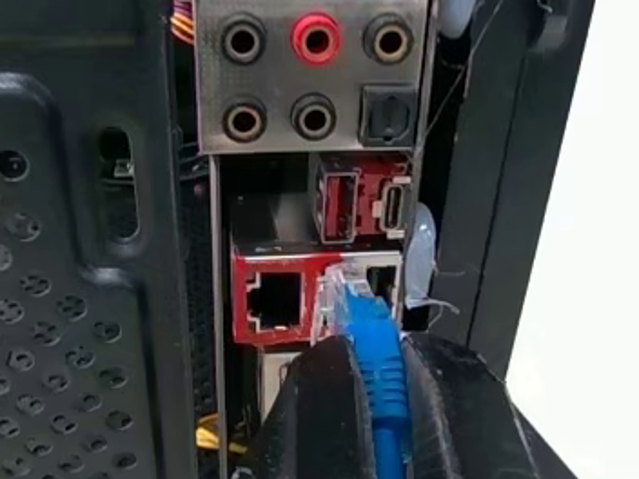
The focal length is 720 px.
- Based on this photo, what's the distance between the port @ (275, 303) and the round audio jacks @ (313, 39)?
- 51 millimetres
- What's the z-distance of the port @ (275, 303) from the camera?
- 142 millimetres
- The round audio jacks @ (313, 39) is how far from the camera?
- 120 millimetres
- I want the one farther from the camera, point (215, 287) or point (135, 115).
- point (215, 287)
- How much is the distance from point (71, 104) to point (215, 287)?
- 44 millimetres
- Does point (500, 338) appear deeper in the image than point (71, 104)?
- yes
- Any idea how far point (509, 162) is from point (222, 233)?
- 55 millimetres
